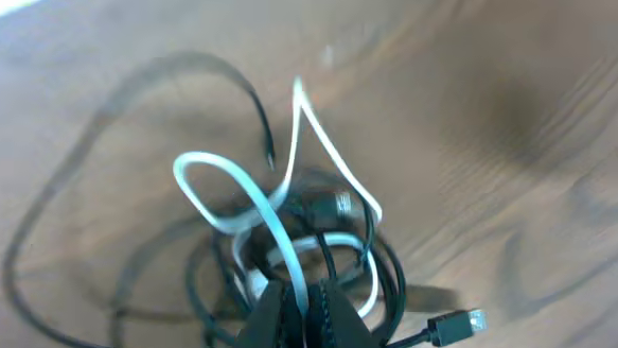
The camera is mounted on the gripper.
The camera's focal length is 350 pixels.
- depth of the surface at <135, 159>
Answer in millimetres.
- I'd say 289mm.
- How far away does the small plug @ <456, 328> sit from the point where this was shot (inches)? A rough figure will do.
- That's 8in.
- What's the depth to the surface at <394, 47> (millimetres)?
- Estimated at 334mm.
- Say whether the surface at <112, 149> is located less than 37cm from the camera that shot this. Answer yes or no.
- yes
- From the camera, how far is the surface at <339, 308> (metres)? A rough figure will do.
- The depth is 0.07m.
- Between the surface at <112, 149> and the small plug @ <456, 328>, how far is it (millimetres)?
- Best guess: 297mm.
